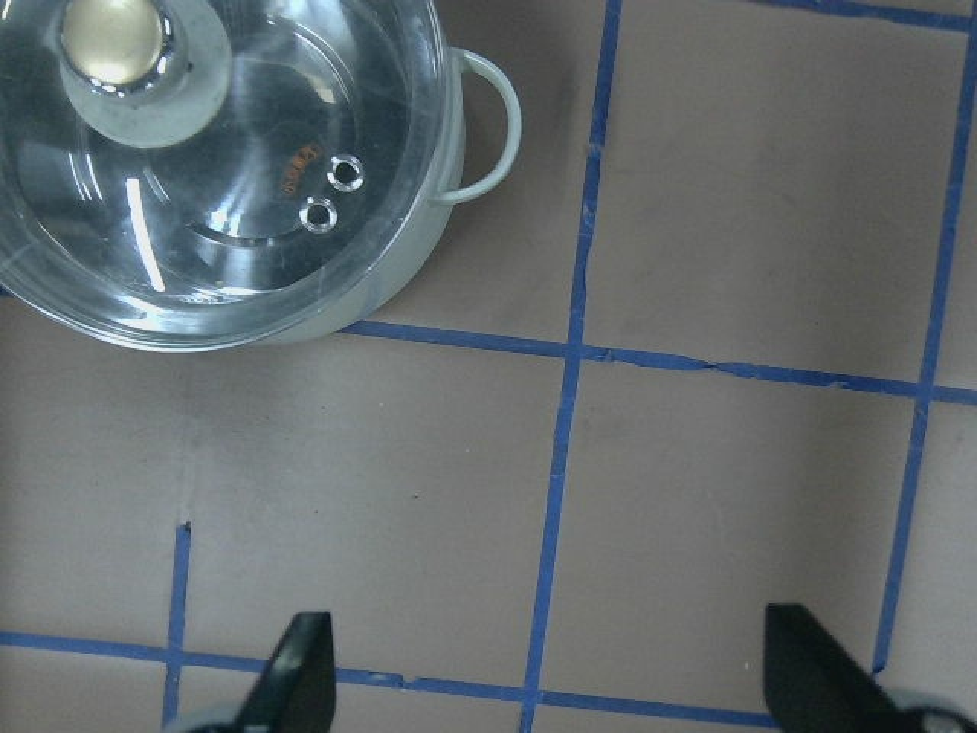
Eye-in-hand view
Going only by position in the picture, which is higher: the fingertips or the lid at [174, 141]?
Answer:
In the picture, the lid at [174, 141] appears higher than the fingertips.
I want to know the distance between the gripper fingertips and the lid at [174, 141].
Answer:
That's about 244 mm.
